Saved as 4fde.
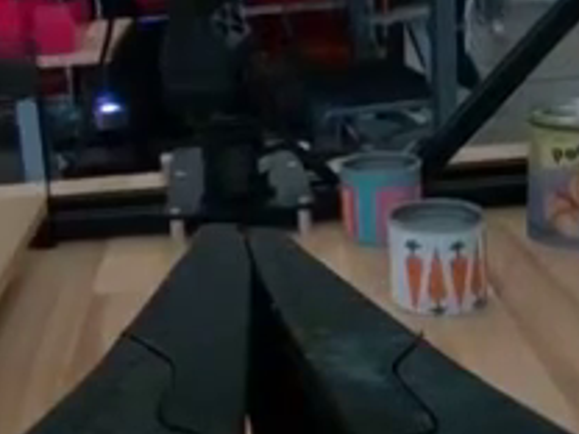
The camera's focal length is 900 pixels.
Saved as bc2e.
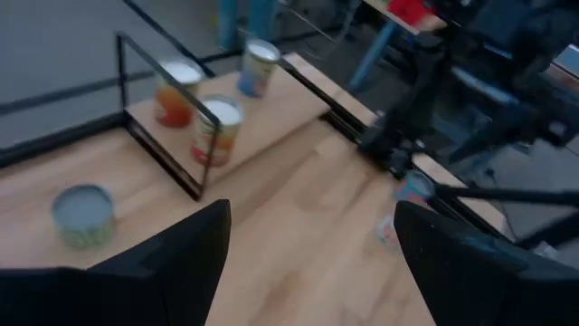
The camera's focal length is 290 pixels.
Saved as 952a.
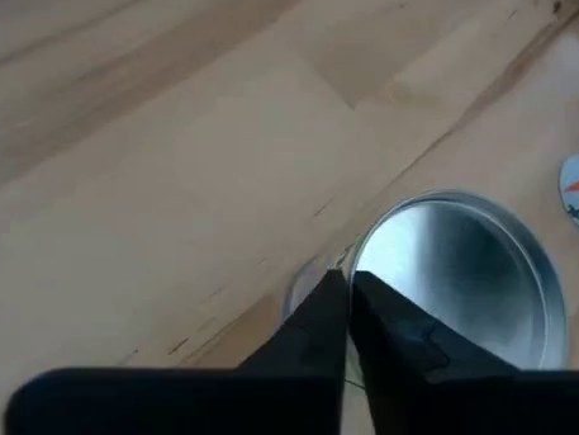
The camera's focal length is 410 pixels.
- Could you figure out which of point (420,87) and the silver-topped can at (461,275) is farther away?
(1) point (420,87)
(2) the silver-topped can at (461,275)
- (1) point (420,87)
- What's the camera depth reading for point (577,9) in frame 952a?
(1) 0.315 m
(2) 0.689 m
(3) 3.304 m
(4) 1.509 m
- (1) 0.315 m
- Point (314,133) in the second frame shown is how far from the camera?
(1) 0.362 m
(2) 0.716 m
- (2) 0.716 m
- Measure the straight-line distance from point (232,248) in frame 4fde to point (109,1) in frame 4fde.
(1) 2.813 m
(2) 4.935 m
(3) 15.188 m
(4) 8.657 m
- (1) 2.813 m
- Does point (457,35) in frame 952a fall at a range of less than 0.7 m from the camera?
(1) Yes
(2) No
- (1) Yes
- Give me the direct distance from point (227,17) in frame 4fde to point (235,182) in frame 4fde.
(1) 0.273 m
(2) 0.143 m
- (2) 0.143 m
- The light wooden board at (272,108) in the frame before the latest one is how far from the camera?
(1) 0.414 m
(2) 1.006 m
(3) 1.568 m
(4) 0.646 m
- (4) 0.646 m
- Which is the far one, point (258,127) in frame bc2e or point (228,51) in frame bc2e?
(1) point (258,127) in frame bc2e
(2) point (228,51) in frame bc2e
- (2) point (228,51) in frame bc2e
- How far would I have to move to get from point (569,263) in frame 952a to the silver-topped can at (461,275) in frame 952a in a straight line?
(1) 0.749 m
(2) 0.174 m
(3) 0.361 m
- (2) 0.174 m
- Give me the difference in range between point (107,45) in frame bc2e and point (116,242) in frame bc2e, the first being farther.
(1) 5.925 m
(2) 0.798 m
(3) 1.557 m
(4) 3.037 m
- (3) 1.557 m
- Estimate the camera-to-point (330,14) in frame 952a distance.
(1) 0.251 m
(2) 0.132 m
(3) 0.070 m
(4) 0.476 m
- (1) 0.251 m
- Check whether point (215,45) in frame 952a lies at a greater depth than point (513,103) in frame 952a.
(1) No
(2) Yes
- (1) No
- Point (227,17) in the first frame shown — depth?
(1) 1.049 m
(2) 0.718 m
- (2) 0.718 m
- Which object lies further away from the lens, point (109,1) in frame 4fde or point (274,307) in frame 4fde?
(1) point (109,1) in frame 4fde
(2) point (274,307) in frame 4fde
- (1) point (109,1) in frame 4fde
